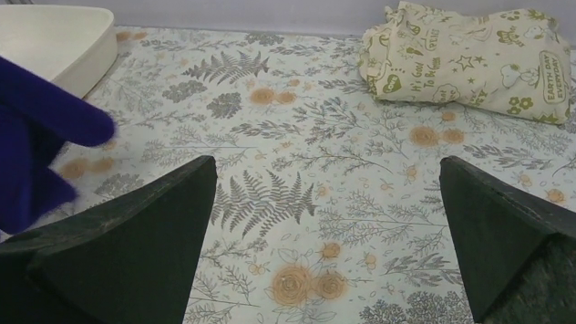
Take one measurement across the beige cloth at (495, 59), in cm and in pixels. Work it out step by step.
True size ≈ 29.3 cm
Edge pixels: (364, 41), (571, 70)
Size in the image = √((571 − 364)² + (70 − 41)²) = 209 px
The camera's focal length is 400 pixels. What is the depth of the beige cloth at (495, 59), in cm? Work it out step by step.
Distance = focal length × true size ÷ size in the image = 400 × 29.3 ÷ 209 = 56.1 cm
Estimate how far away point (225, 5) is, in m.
0.78
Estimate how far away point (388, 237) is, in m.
0.45
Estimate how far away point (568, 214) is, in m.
0.09
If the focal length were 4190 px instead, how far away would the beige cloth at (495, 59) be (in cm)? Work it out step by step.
Distance = focal length × true size ÷ size in the image = 4190 × 29.3 ÷ 209 = 587.4 cm
